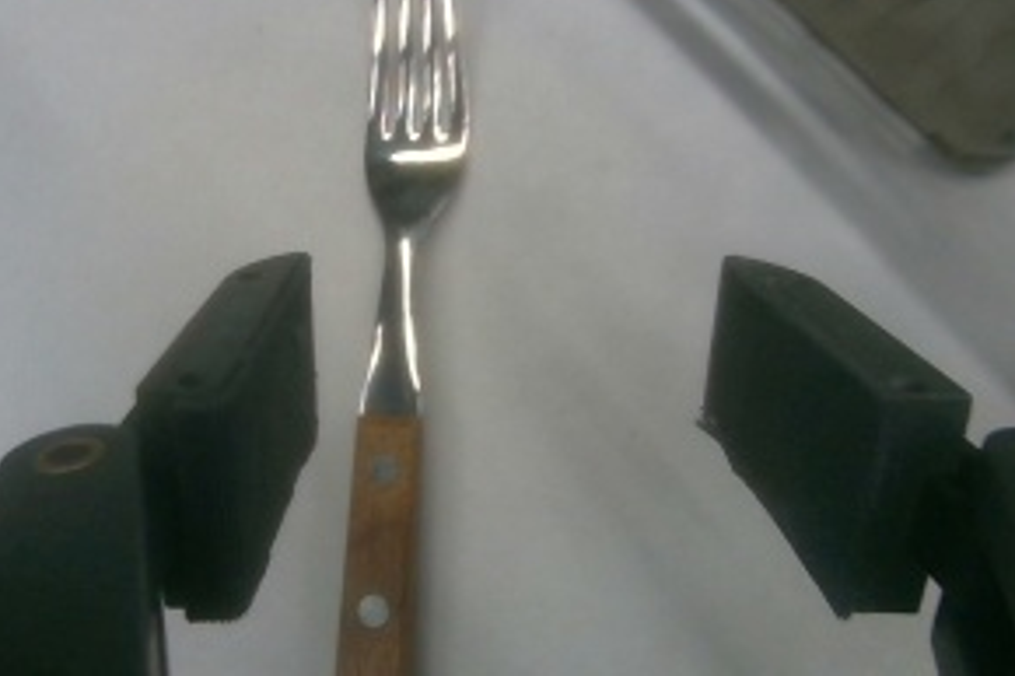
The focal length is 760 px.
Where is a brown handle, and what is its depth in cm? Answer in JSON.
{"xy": [369, 635], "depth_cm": 14.7}
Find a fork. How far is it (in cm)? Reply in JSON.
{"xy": [414, 85], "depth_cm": 18.3}
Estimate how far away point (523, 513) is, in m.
0.159
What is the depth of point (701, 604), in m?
0.151
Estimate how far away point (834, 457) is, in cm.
7.5
